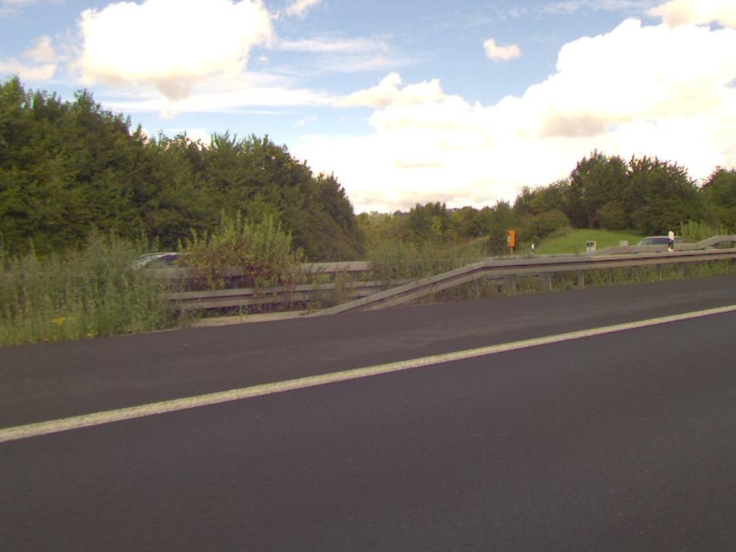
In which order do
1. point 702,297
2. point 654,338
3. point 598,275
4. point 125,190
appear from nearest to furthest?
point 654,338 < point 702,297 < point 598,275 < point 125,190

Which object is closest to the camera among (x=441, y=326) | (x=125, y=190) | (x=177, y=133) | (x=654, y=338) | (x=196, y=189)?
(x=654, y=338)

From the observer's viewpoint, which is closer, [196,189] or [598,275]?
[598,275]

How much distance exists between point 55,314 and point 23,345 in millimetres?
1558

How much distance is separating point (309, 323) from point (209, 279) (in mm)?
3519

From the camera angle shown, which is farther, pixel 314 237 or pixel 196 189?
pixel 314 237

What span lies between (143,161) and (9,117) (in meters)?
10.7

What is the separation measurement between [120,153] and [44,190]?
692 centimetres

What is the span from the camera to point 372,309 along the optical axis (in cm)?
1148

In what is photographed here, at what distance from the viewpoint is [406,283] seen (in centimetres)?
1322

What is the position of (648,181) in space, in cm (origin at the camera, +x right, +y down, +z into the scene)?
(2933, -953, 7381)

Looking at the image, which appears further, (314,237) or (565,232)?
(565,232)

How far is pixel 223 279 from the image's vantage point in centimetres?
1262

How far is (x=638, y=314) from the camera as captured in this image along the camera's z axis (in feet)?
37.5

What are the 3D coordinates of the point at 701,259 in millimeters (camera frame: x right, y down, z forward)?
(9868, -490, 21176)

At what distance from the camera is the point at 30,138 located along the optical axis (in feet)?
138

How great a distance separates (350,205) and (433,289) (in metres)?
66.6

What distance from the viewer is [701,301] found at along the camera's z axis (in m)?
13.2

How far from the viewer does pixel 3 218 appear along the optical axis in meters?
40.4

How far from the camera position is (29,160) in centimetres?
4294

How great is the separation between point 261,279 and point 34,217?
34873mm

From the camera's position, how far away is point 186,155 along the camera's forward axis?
56.4 meters

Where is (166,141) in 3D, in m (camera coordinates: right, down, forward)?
(-15.12, -9.67, 51.48)
